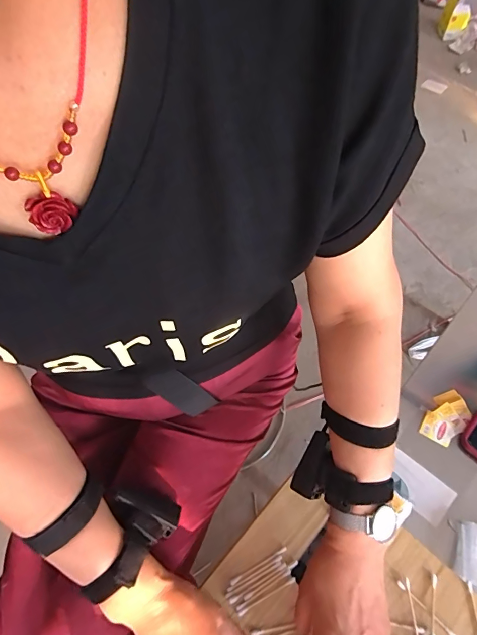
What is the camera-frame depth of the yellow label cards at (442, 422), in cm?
57.2
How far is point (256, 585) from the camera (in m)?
0.421
